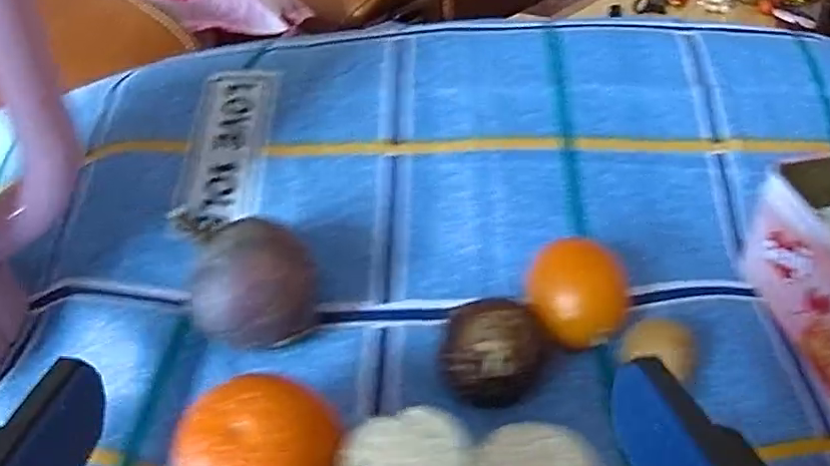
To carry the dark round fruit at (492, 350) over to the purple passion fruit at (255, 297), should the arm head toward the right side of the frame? no
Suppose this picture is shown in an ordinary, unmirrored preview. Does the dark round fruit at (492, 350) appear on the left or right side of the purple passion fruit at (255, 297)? right
